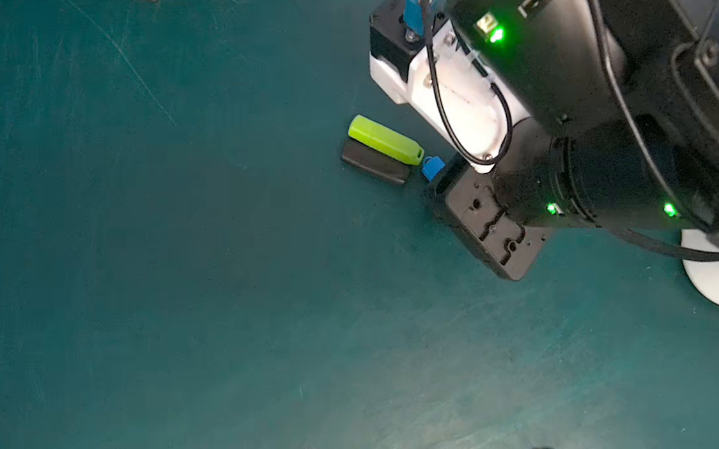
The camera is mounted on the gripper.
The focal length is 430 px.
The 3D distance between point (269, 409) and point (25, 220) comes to 18.9 centimeters.
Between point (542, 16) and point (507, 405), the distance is 25.4 centimeters.
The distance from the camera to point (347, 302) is 30.1 centimeters.
